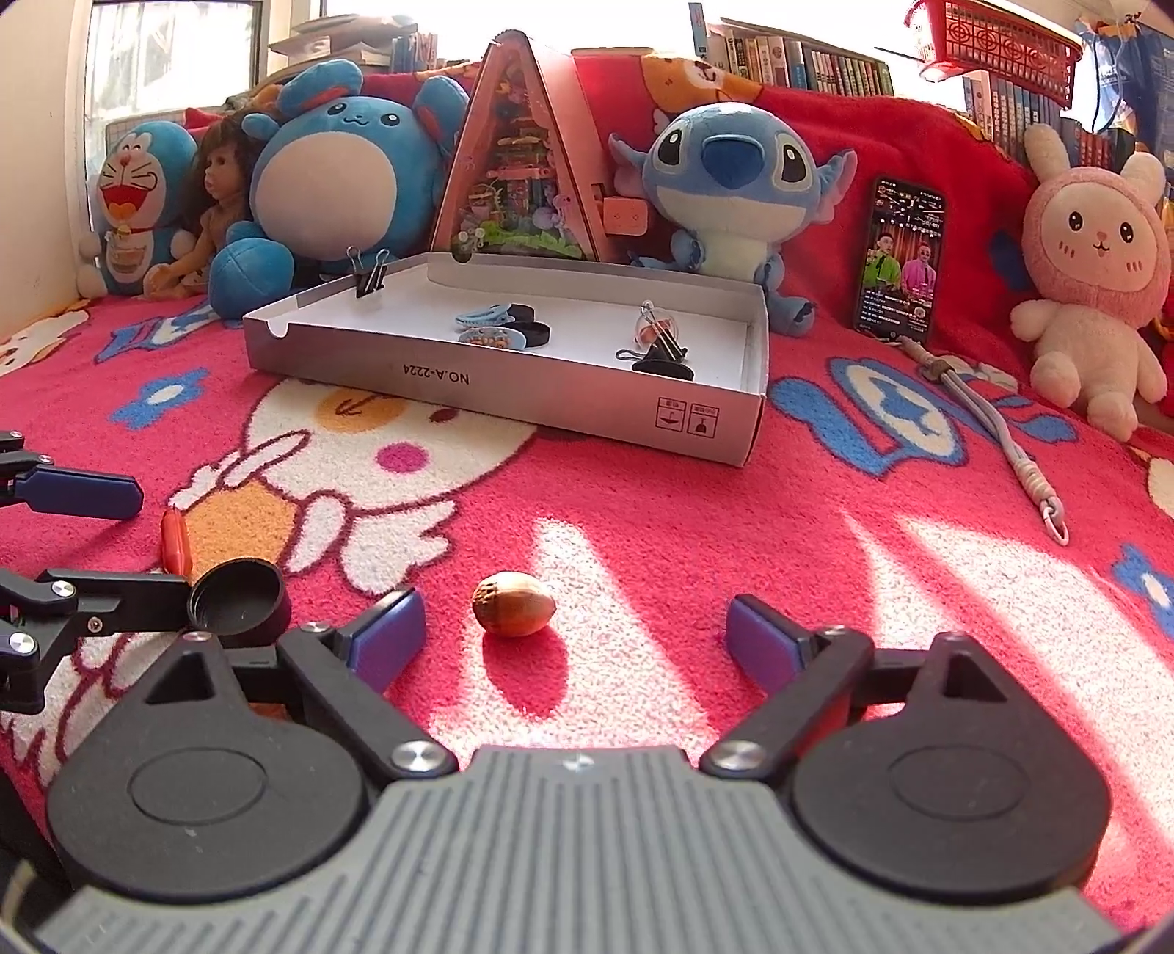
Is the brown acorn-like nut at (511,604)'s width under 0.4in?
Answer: no
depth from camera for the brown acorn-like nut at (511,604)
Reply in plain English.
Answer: The range from the camera to the brown acorn-like nut at (511,604) is 5.8in.
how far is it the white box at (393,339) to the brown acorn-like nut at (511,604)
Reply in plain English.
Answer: The segment joining the white box at (393,339) and the brown acorn-like nut at (511,604) has a length of 6.3in.
